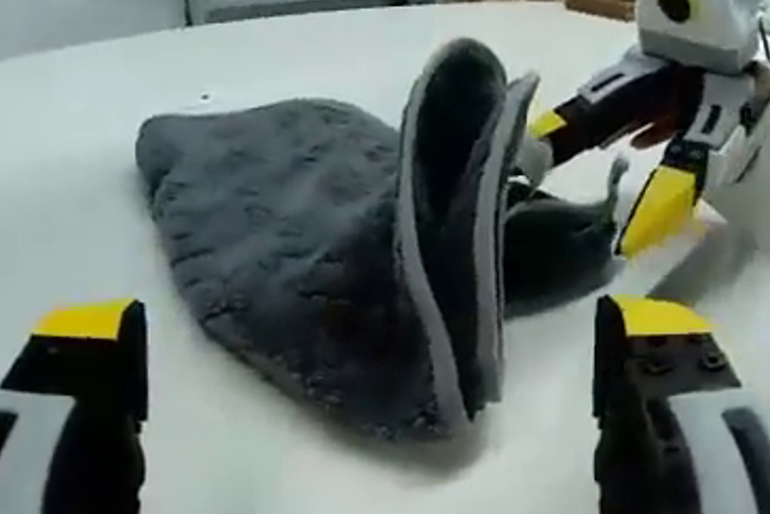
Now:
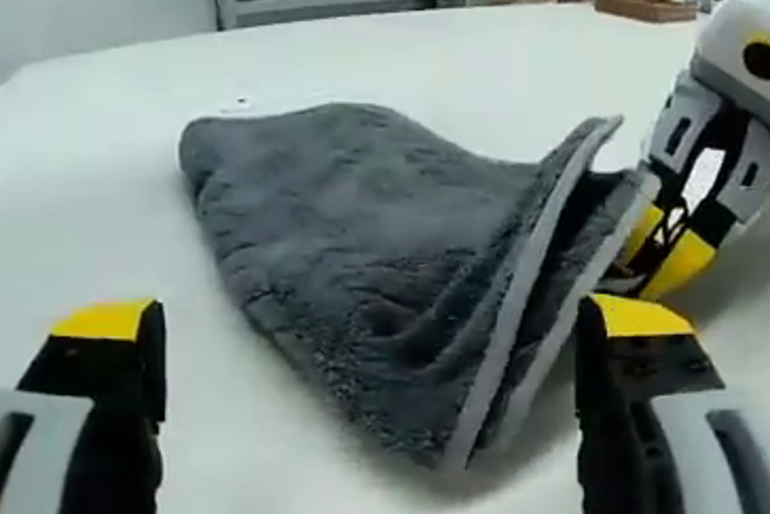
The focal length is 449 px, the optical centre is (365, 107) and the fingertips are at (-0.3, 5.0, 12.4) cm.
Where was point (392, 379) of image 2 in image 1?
[359, 383]
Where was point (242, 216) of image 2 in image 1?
[198, 217]
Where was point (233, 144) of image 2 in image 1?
[191, 142]
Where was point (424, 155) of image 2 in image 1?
[384, 153]
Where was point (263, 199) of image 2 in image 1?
[221, 199]
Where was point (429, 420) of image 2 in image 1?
[398, 419]
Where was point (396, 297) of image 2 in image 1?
[355, 299]
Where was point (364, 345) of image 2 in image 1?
[327, 352]
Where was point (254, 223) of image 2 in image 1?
[212, 224]
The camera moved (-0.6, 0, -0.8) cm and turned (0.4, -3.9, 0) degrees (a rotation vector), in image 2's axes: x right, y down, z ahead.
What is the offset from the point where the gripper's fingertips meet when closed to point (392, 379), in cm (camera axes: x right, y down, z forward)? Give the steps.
In image 1: (359, 383)
Lens distortion: too large to triangulate
Depth ≈ 14.0 cm
Right of the camera ≈ 1.0 cm
Down from the camera ≈ 9.8 cm
Offset = (right, down, depth) − fingertips = (1.0, 9.8, 14.0) − (-0.3, 5.0, 12.4) = (1.3, 4.8, 1.6) cm
Between the fingers? no
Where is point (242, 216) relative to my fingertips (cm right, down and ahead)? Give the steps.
In image 1: (198, 217)
Lens distortion: too large to triangulate
Depth ≈ 24.6 cm
Right of the camera ≈ -7.1 cm
Down from the camera ≈ 6.3 cm
Offset = (right, down, depth) − fingertips = (-7.1, 6.3, 24.6) − (-0.3, 5.0, 12.4) = (-6.8, 1.3, 12.2) cm
Between the fingers? no
